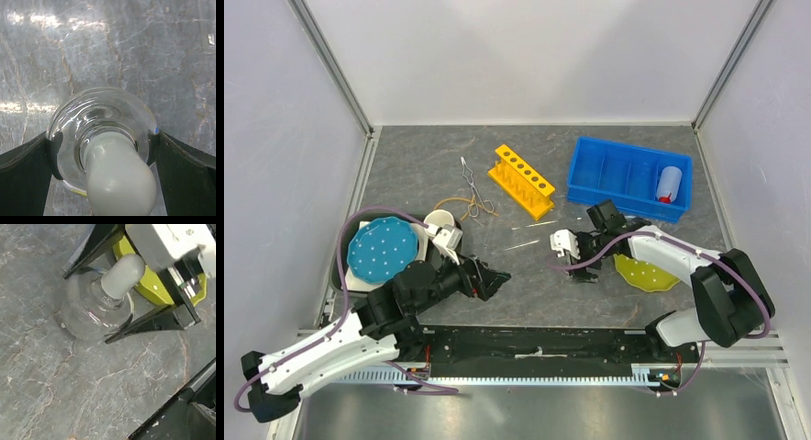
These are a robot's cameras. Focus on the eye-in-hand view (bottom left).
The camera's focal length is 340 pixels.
Operator: i need the depth for the flask near (88,313)
Robot: Approximately 14.0 inches
Operator: Distance between the flask near (88,313) and the spot at (1,434) please
Robot: Approximately 5.8 inches
Operator: In terms of depth, which comes first from the camera: the spot at (155,333) or the spot at (3,406)?
Robot: The spot at (3,406)
Operator: Need the closer of the spot at (179,433) and the spot at (32,397) to the camera.
Robot: The spot at (32,397)
Operator: Say the depth of the spot at (43,439).
Robot: Approximately 12.8 inches
